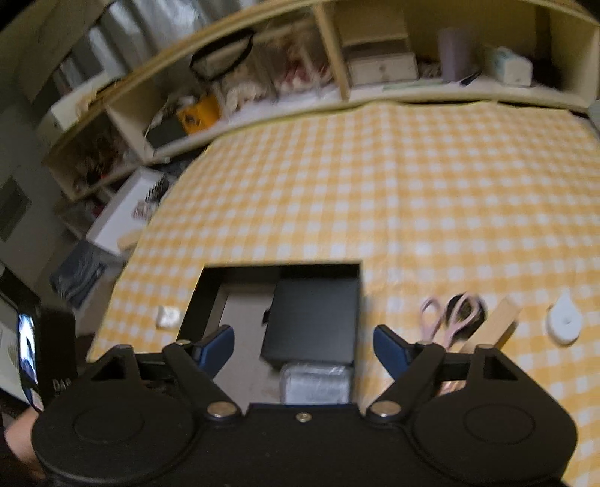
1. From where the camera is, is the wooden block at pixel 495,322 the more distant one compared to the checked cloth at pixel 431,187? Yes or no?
No
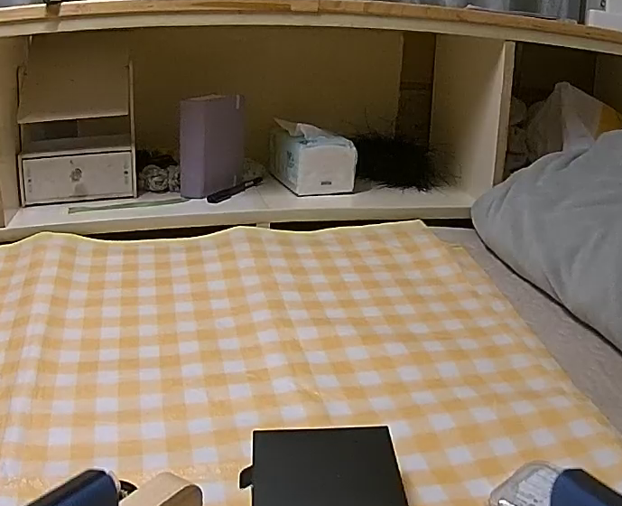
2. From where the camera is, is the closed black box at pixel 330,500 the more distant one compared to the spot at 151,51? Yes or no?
No
